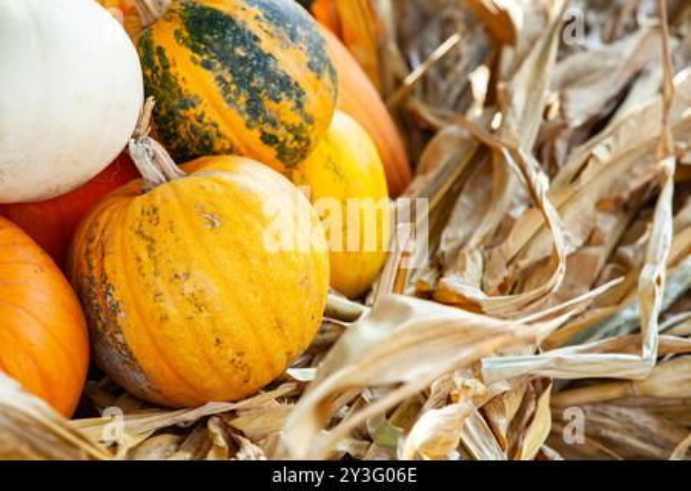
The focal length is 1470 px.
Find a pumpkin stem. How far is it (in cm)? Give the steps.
Pixel: (151, 152)
Edges: (146, 98), (160, 184)
Size in pixels = √((160 − 146)² + (184 − 98)²) = 87 px
Real size ≈ 6.0 cm
Distance = focal length × real size ÷ size in pixels = 1470 × 6.0 ÷ 87 = 101.4 cm
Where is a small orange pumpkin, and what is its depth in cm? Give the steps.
Pixel: (369, 114)
Edges: (324, 28), (407, 186)
Size in pixels = √((407 − 324)² + (186 − 28)²) = 178 px
Real size ≈ 16.2 cm
Distance = focal length × real size ÷ size in pixels = 1470 × 16.2 ÷ 178 = 133.8 cm
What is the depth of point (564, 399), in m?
1.168
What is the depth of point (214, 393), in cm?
102.7
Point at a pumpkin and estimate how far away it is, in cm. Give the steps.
Pixel: (198, 278)
Edges: (103, 367), (297, 192)
Size in pixels = √((297 − 103)² + (367 − 192)²) = 261 px
Real size ≈ 17.8 cm
Distance = focal length × real size ÷ size in pixels = 1470 × 17.8 ÷ 261 = 100.3 cm
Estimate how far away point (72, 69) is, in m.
0.966
